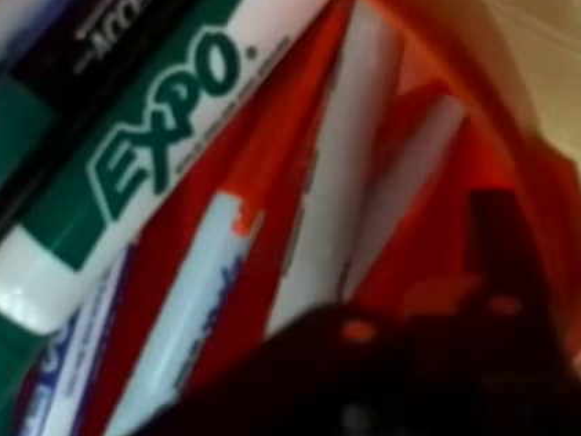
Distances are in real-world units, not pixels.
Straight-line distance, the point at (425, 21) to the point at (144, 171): 6 cm.
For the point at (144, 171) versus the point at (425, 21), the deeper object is the point at (144, 171).
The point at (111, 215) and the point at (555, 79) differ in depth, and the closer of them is the point at (111, 215).
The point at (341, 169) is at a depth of 17 cm.
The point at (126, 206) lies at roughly 16 cm from the camera.
